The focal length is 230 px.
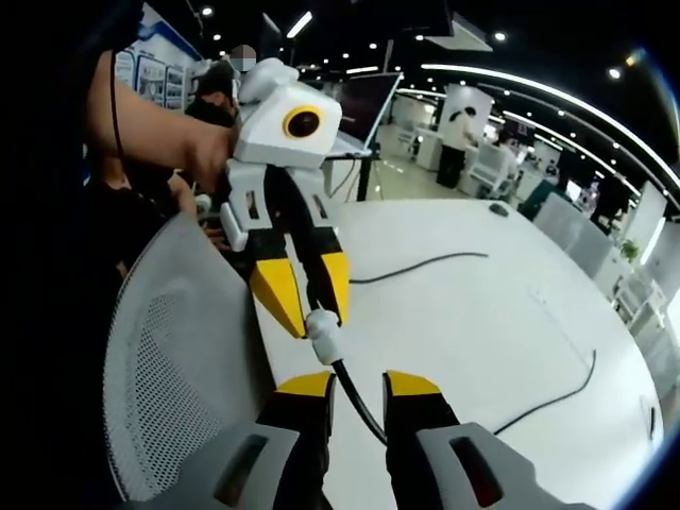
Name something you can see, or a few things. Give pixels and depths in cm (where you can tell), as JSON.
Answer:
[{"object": "cable", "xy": [350, 385]}, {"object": "gland", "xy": [321, 341], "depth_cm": 12.1}]

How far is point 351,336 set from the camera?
1.008 feet

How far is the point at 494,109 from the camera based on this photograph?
3.842 m

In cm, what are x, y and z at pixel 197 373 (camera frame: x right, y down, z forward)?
(-15.4, 11.0, 16.9)

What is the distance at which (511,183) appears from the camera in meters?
2.484

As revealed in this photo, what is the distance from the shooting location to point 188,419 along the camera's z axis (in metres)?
0.124

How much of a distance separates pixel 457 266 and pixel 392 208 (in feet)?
0.857

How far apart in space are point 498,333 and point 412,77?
647.9cm

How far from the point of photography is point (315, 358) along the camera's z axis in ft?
0.896

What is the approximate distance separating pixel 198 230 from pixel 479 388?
1.509ft

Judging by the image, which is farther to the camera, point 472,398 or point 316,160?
point 472,398

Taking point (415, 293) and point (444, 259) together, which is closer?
point (415, 293)

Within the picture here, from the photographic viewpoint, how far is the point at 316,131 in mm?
141

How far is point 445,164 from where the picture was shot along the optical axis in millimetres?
3152

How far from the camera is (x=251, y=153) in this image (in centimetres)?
13.3

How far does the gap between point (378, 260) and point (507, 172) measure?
3.123m

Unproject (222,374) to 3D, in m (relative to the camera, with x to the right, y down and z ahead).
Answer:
(-0.144, 0.124, 0.202)

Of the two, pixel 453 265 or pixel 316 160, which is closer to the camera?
pixel 316 160
